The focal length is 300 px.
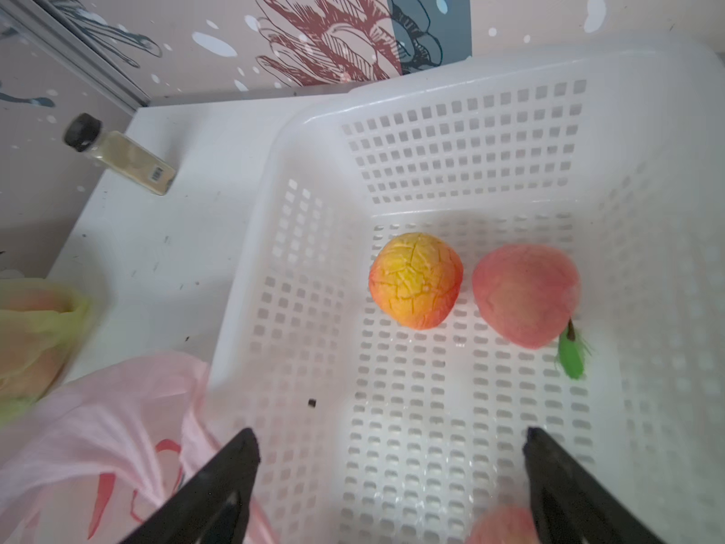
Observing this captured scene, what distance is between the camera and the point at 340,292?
267 millimetres

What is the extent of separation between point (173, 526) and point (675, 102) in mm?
264

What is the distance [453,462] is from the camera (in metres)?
0.211

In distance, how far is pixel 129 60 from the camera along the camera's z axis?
0.551 meters

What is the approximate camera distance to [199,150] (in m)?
0.467

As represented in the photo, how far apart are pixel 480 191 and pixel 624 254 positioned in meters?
0.108

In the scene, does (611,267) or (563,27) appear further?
(563,27)

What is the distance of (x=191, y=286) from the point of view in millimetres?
381

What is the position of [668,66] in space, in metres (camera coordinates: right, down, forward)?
(0.162, -0.101, 0.146)

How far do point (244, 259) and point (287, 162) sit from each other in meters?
0.075

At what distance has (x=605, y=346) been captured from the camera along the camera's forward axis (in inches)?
7.60

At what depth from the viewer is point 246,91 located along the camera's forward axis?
0.511m

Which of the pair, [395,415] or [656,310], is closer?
[656,310]

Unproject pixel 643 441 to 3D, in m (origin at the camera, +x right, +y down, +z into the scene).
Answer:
(0.169, 0.095, 0.170)

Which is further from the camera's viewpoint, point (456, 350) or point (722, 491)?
point (456, 350)

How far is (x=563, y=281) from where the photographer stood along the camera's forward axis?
0.164 metres

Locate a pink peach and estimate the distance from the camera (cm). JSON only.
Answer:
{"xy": [524, 293], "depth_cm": 17.2}

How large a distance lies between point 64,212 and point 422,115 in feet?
2.190
